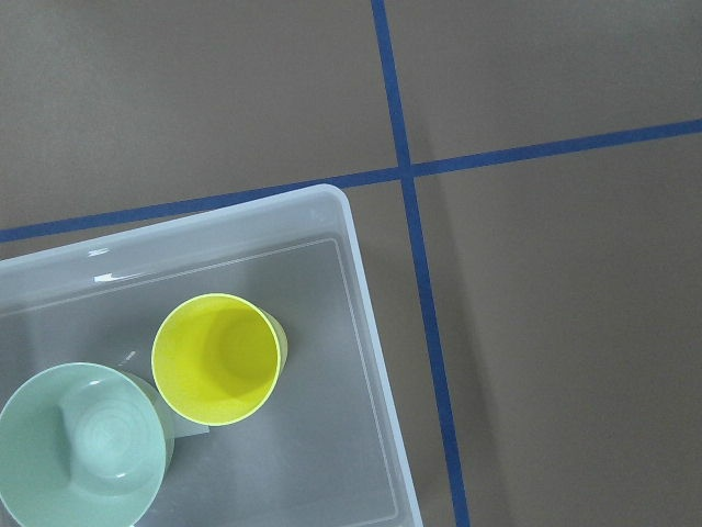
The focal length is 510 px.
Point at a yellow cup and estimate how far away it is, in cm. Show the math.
Location: (221, 348)
Edges: (186, 418), (245, 300)
Size in pixels = sqrt((245 - 186)^2 + (418 - 300)^2) = 132 px
True size ≈ 8.9 cm
Distance from the camera = focal length * true size / size in pixels = 510 * 8.9 / 132 = 34.4 cm
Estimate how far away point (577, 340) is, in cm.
38.4
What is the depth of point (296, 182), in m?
0.400
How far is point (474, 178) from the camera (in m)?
0.396
